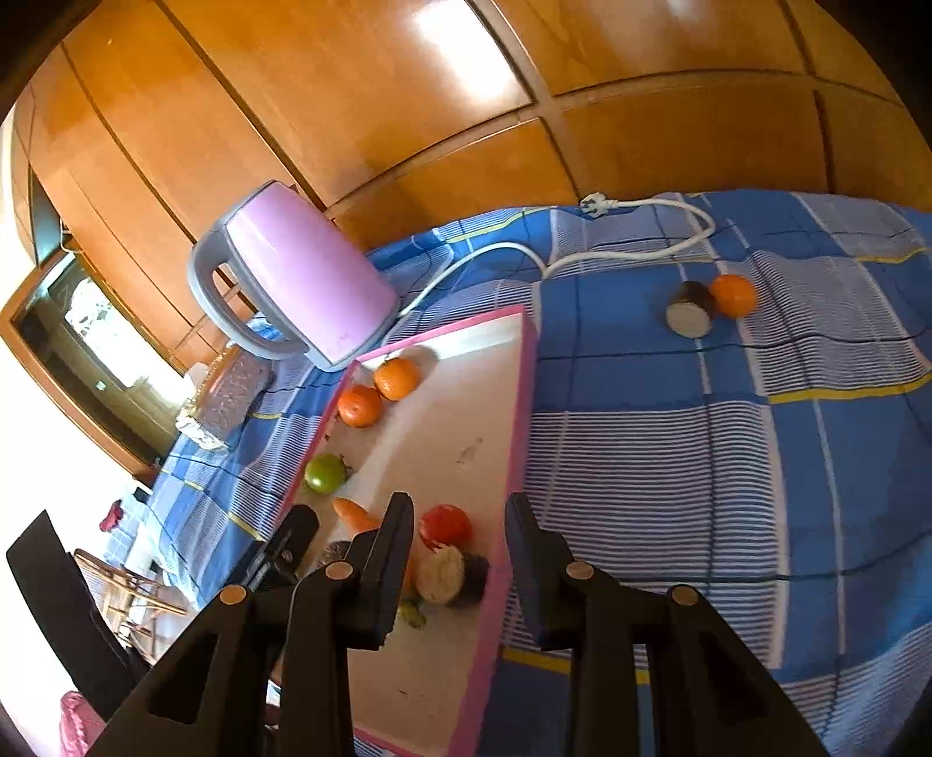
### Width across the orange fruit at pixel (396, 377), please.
Something like 0.038 metres.

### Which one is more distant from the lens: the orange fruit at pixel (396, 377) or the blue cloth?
The orange fruit, by depth.

